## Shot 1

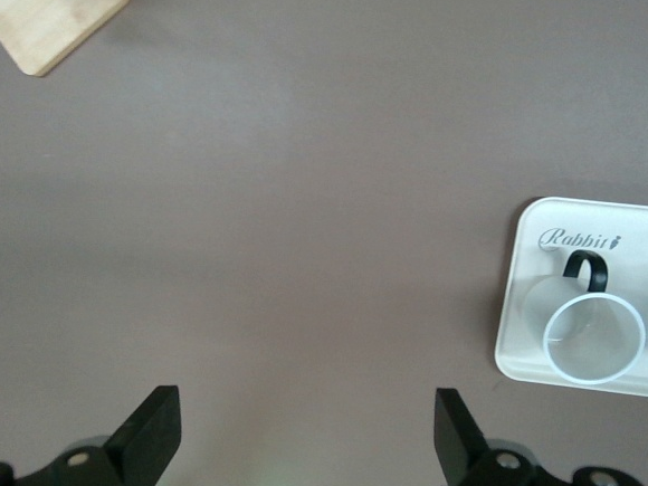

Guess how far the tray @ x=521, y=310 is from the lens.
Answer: 501 millimetres or so.
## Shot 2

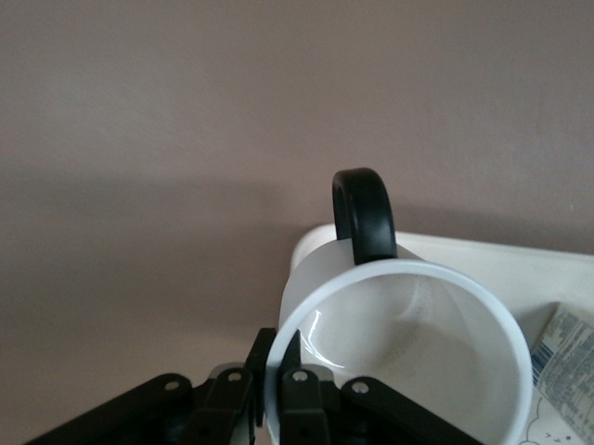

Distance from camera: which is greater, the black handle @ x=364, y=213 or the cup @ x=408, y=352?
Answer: It's the cup.
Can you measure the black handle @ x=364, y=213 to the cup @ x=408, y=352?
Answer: Just about 97 millimetres.
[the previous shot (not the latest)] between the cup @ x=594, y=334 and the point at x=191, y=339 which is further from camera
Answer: It's the point at x=191, y=339.
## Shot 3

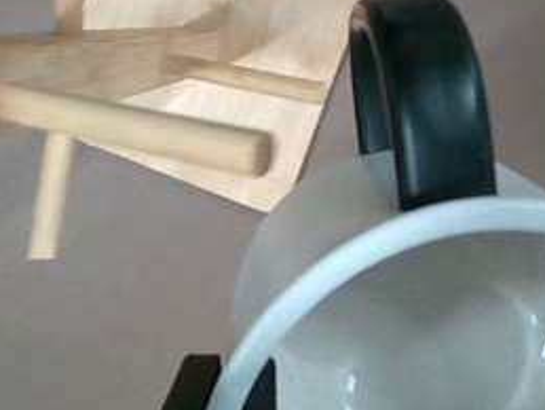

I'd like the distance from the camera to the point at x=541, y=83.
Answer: Around 478 millimetres.
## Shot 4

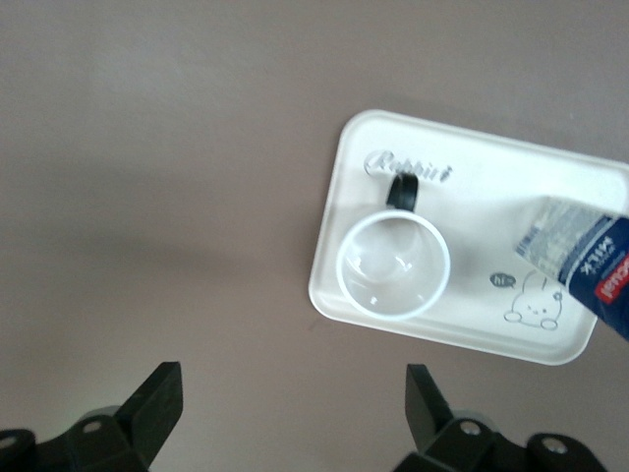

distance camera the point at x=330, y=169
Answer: Estimated at 393 millimetres.
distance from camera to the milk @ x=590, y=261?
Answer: About 283 millimetres.
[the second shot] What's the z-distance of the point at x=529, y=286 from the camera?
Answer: Roughly 295 millimetres from the viewpoint.
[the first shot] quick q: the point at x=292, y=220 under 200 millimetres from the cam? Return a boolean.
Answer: False
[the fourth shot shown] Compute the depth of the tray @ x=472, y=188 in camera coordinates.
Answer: Estimated at 388 millimetres.
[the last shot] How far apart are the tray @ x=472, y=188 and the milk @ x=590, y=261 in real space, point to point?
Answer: Around 134 millimetres.
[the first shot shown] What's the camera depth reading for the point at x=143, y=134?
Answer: Roughly 520 millimetres from the viewpoint.
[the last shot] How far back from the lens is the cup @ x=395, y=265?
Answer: Depth: 407 millimetres.
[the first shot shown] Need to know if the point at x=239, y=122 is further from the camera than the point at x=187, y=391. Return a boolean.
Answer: False
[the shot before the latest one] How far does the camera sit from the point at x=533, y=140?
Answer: Looks like 487 millimetres.
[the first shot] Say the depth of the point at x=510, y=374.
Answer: Maybe 509 millimetres.
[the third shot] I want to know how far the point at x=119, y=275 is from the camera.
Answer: That's 546 millimetres.
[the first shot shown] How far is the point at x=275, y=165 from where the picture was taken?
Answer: Its depth is about 508 millimetres.
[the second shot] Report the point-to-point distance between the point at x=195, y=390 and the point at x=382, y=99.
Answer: The distance is about 245 millimetres.
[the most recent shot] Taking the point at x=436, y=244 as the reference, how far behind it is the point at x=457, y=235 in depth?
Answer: Roughly 75 millimetres farther from the camera.
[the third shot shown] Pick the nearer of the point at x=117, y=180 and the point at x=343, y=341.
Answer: The point at x=343, y=341, it seems.
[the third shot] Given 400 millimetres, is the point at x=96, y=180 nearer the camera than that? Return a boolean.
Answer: False
